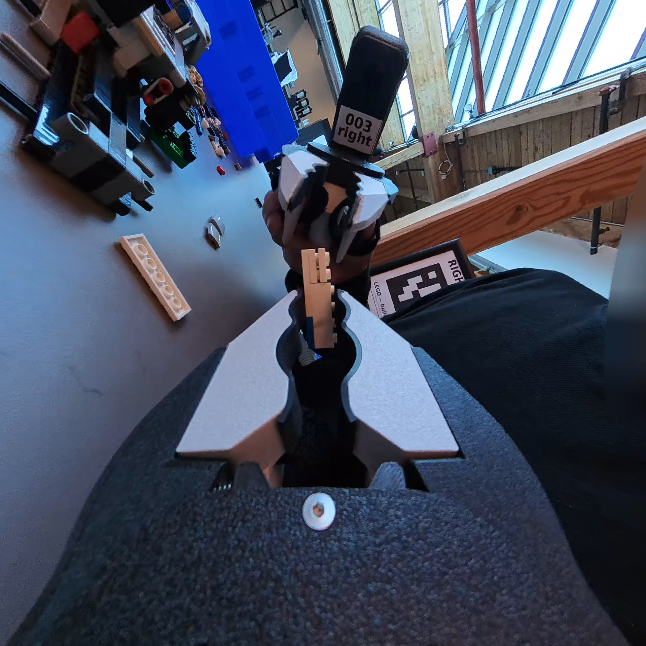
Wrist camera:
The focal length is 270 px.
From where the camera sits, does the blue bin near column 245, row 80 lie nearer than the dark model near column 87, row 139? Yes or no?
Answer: no
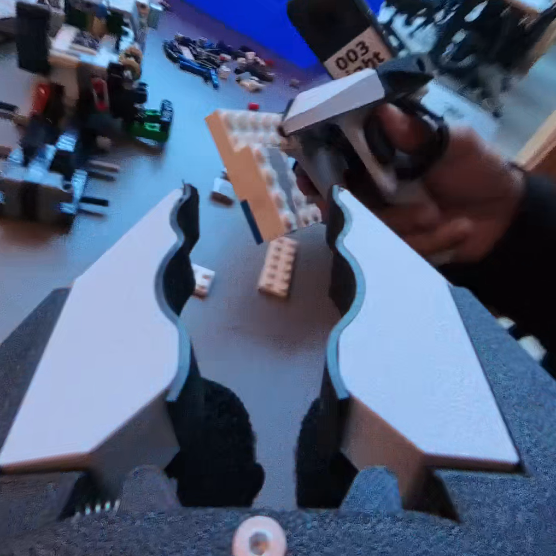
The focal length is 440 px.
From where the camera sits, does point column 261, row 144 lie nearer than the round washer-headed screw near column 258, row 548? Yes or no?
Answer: no
